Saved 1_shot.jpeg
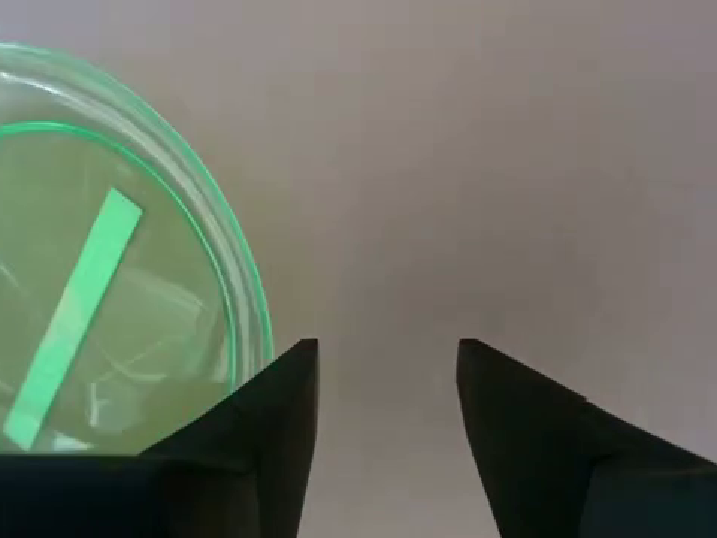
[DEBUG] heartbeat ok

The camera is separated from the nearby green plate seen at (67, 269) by 13.7 cm.
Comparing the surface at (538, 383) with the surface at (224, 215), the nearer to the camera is the surface at (538, 383).
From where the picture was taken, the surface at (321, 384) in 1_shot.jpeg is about 12.6 cm away.
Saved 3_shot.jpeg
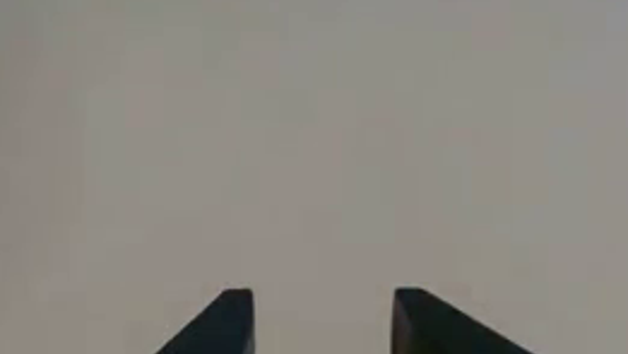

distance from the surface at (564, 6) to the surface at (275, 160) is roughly 16.6 cm
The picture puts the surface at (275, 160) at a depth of 25.6 cm.
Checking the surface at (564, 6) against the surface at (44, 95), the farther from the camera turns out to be the surface at (564, 6).
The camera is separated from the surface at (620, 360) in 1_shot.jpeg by 10.9 cm.
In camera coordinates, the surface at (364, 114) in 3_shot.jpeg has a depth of 27.8 cm.
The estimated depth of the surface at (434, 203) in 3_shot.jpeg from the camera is 24.9 cm.
